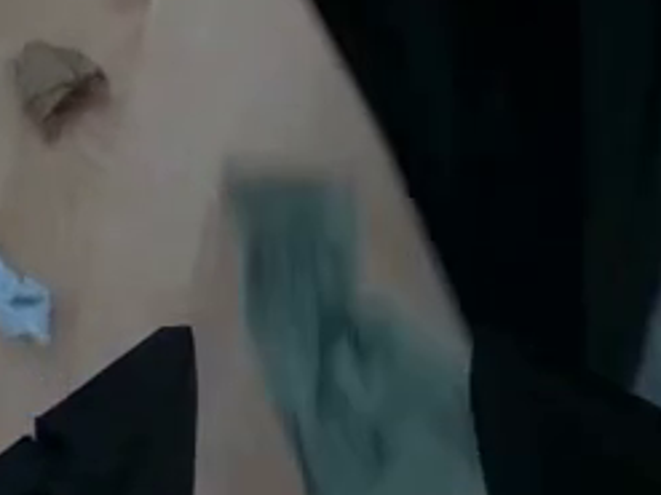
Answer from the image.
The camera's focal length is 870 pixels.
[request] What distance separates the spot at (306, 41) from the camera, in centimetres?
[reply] About 40.6 centimetres.
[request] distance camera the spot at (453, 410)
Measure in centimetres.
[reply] About 35.9 centimetres.
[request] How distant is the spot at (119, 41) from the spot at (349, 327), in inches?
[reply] About 6.6 inches.
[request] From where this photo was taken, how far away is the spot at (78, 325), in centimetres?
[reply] About 34.5 centimetres.
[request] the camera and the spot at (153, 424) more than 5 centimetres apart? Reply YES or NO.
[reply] YES.
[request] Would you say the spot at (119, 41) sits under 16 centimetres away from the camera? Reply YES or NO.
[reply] NO.
